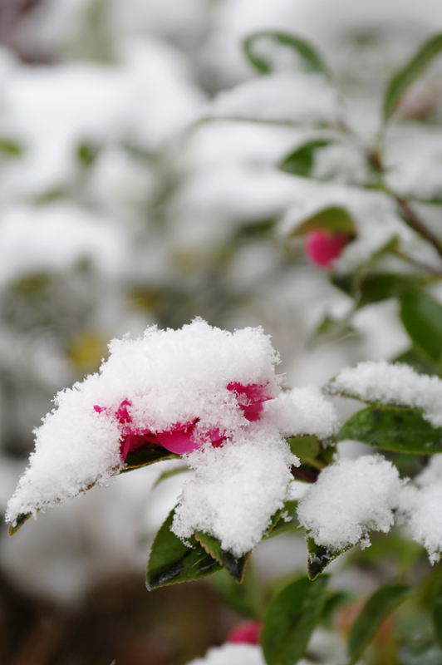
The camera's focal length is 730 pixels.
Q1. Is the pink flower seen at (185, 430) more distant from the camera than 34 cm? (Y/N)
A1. N

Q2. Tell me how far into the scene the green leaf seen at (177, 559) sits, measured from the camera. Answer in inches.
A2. 10.0 in

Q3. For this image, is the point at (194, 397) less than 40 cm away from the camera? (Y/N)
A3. Y

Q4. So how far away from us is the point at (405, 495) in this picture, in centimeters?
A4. 28.0 cm

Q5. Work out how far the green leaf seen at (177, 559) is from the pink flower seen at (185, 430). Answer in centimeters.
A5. 4.7 cm

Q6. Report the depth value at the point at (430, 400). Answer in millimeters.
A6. 304 mm

